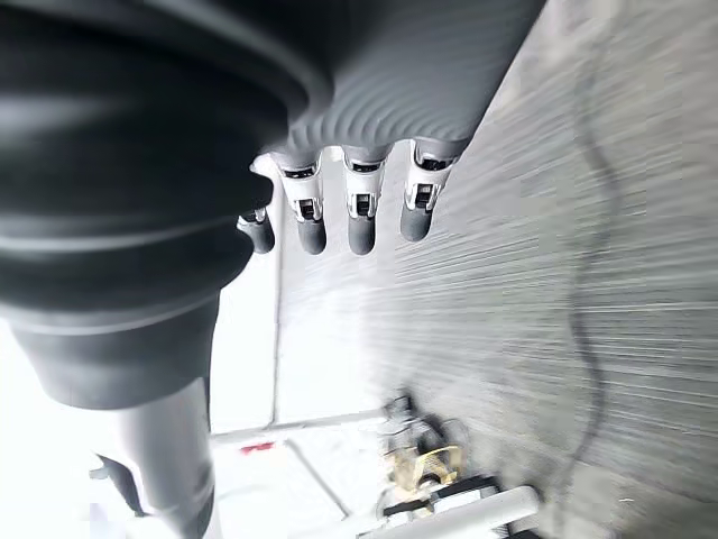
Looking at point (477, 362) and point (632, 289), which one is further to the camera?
point (477, 362)

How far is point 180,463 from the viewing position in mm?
94

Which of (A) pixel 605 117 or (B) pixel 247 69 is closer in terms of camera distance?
(B) pixel 247 69

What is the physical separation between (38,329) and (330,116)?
74 mm

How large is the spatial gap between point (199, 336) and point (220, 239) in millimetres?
24

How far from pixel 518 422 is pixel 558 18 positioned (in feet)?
2.50

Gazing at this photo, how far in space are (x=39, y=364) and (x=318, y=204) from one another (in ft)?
0.46

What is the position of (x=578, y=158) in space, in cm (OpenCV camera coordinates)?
(40.6, -22.0, 60.6)

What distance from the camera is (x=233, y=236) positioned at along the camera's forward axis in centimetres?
7.3

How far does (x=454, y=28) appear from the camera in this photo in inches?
3.07

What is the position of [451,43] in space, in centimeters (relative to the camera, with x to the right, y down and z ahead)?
(2.5, -5.6, 8.1)

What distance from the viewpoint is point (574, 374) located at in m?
0.61

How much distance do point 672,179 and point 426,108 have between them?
0.59m

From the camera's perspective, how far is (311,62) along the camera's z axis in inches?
2.40

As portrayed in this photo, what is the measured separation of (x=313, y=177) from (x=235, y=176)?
0.10 metres

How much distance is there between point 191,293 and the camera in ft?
0.21

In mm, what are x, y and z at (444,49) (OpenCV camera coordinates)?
(24, -55, 83)

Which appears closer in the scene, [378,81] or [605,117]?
[378,81]

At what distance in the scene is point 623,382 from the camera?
21.43 inches

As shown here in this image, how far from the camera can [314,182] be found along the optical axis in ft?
0.54

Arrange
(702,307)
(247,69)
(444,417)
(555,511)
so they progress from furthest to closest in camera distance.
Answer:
(444,417), (555,511), (702,307), (247,69)

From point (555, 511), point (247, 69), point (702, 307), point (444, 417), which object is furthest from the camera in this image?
point (444, 417)

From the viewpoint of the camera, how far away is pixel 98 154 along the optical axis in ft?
0.15
